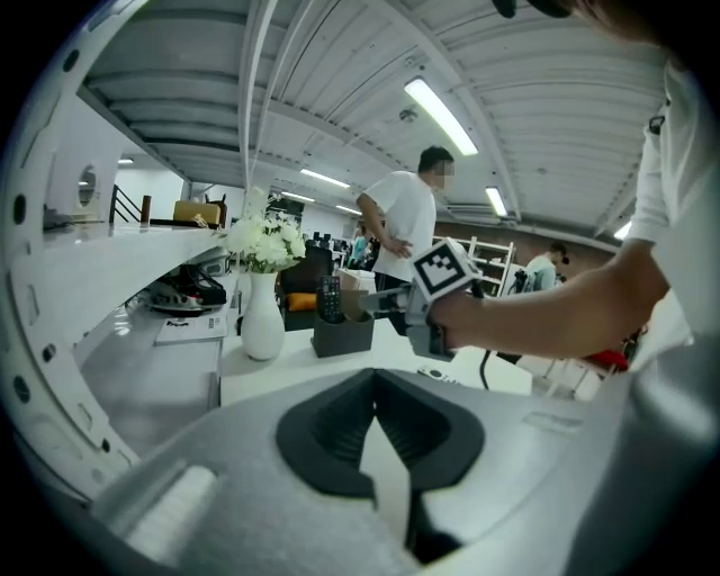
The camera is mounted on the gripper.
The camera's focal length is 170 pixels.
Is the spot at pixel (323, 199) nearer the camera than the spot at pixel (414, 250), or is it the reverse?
the spot at pixel (414, 250)
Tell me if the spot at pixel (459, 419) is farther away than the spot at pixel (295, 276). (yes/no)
no
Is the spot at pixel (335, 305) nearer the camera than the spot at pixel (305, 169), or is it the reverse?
the spot at pixel (335, 305)
